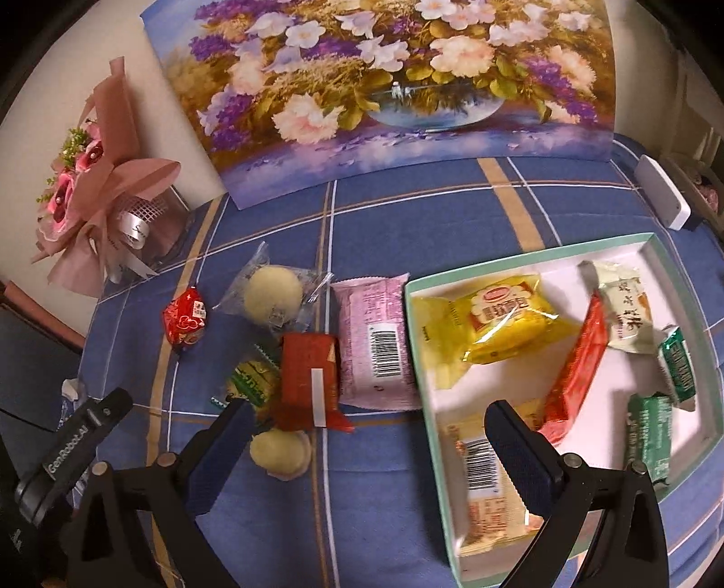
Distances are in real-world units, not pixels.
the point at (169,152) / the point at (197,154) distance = 5.7 centimeters
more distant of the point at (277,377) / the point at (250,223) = the point at (250,223)
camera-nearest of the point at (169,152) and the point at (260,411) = the point at (260,411)
